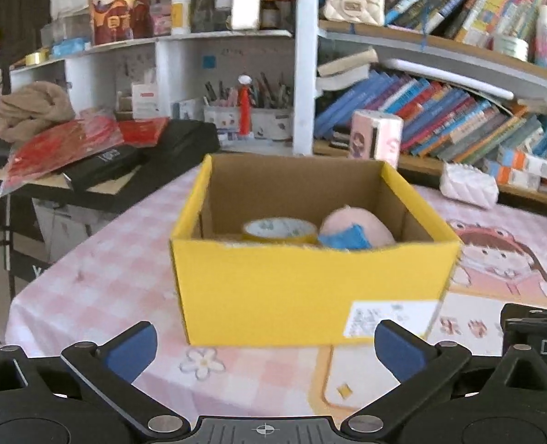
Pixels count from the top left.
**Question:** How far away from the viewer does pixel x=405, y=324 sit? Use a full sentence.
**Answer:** From where the picture was taken, pixel x=405, y=324 is about 29.6 cm away.

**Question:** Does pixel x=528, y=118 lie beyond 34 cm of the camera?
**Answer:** Yep

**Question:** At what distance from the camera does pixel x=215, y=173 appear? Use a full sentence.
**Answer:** Measured from the camera, pixel x=215, y=173 is 43.7 cm away.

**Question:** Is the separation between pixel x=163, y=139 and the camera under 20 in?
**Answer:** Nope

